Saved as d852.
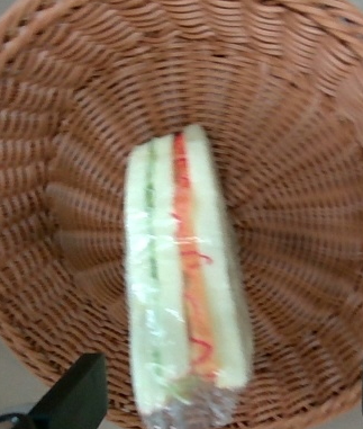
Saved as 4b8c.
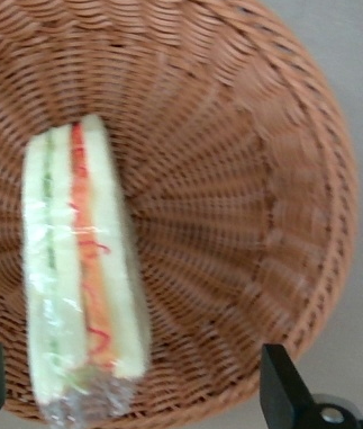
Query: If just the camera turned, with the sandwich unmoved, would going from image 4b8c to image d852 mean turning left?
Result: yes
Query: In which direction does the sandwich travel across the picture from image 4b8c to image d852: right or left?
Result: right
